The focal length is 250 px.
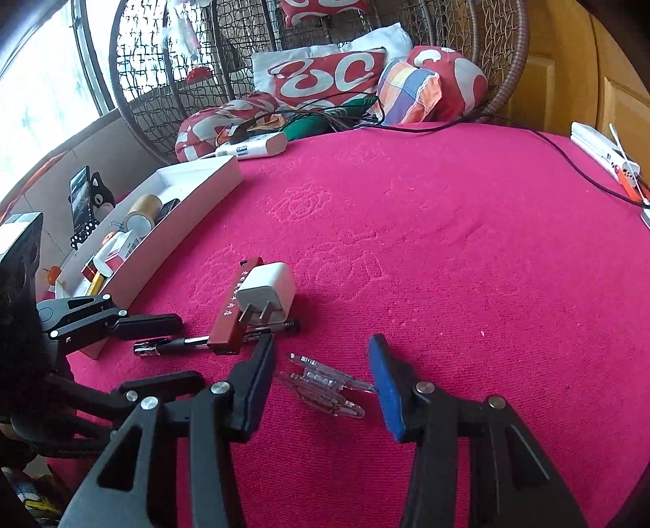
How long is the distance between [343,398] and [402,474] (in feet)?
0.16

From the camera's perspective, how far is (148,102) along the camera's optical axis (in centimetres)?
44.2

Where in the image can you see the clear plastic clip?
(325, 386)

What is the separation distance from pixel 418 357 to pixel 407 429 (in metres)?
0.06

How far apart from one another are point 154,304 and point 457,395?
0.24 m

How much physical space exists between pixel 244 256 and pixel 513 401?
0.709 ft

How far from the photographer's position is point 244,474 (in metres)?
0.09

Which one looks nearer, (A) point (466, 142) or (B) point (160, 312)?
(B) point (160, 312)

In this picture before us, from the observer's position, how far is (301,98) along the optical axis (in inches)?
24.63

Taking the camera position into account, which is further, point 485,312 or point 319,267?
point 319,267

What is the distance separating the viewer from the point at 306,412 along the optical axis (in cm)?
11.2

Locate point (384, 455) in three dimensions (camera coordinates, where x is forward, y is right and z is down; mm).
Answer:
(89, 28, 83)

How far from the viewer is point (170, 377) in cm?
12.2

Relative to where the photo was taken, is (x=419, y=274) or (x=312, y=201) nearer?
(x=419, y=274)

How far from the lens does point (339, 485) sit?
0.274 ft

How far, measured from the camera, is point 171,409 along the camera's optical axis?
6.6cm

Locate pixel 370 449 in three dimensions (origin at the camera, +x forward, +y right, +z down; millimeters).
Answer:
(93, 22, 81)

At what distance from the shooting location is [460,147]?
0.812 feet
